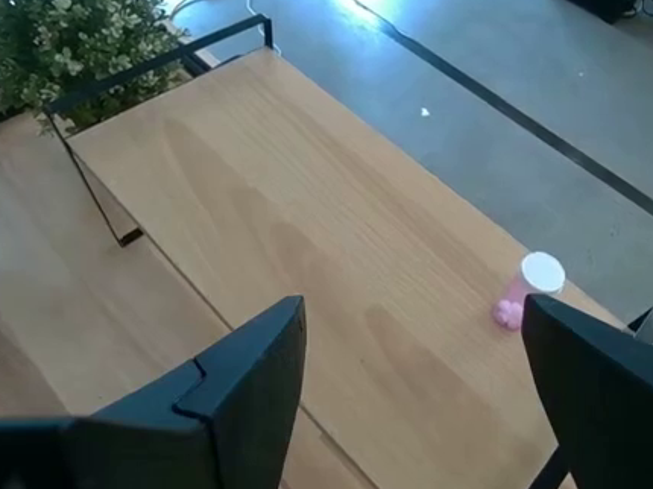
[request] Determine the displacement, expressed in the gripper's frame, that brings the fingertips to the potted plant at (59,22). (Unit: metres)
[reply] 0.273 left; 0.075 up; 0.343 forward
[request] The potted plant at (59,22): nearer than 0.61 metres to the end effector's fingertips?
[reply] Yes.
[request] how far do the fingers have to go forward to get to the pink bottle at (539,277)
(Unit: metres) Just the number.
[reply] 0.163
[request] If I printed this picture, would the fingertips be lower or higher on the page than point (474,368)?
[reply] Higher.
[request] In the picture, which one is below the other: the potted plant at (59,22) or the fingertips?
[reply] The fingertips.
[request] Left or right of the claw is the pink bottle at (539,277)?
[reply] right
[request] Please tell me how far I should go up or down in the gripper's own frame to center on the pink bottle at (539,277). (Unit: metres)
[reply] 0.071 down
